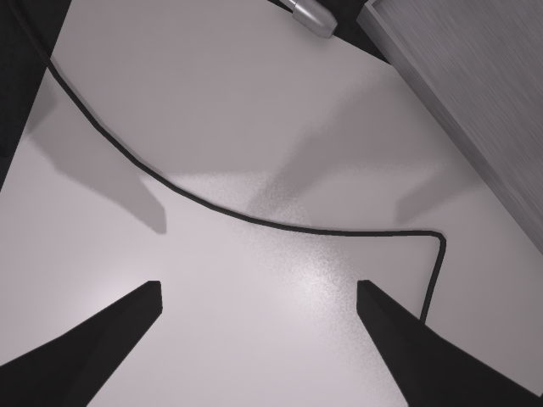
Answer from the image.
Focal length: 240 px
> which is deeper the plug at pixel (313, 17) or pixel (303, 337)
pixel (303, 337)
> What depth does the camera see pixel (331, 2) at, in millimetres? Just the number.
154
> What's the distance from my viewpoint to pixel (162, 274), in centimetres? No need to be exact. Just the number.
17
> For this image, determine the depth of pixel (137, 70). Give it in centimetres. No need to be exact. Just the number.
16
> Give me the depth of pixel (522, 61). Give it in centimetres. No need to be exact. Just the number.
15
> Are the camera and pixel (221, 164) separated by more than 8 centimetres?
yes
